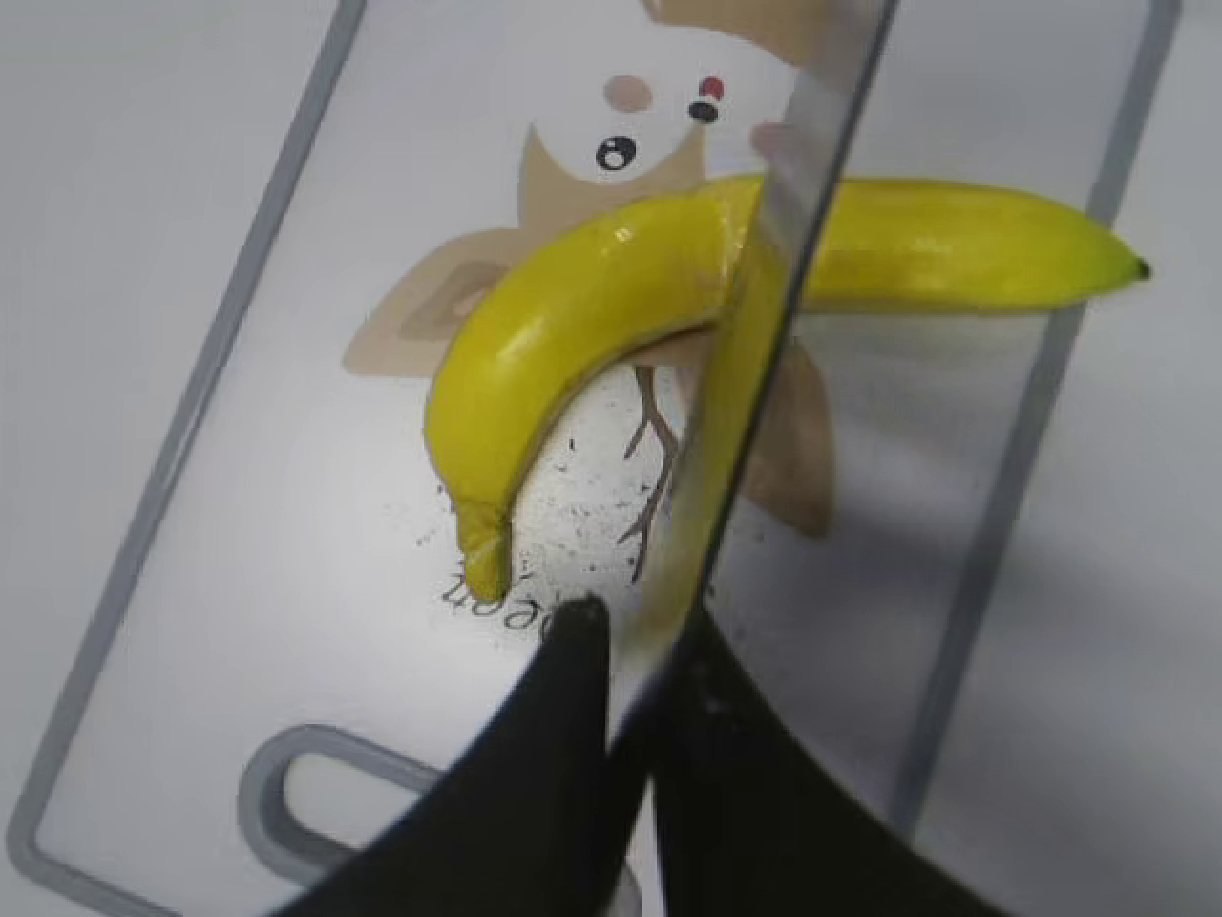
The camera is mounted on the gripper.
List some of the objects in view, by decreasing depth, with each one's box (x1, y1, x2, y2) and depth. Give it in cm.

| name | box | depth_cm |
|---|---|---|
| white cutting board | [38, 0, 1148, 915] | 25.6 |
| yellow banana | [426, 176, 1148, 602] | 22.4 |

